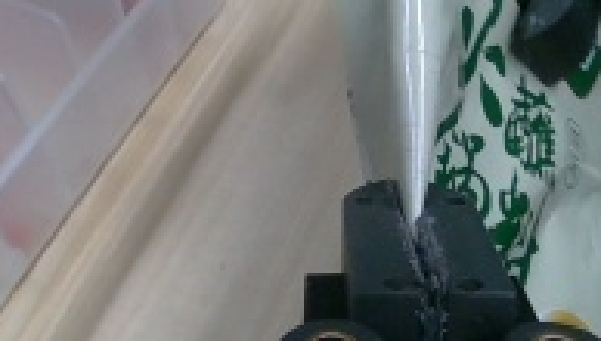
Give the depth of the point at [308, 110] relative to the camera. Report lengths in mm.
Estimated at 262 mm.

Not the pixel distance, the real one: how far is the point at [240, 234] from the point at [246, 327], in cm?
Somewhere around 3.4 cm.

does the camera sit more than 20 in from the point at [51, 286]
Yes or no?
No.

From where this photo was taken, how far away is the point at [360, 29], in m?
Maybe 0.105 m.

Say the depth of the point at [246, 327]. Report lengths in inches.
It's 8.1 in away.

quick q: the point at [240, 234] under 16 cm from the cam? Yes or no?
No.

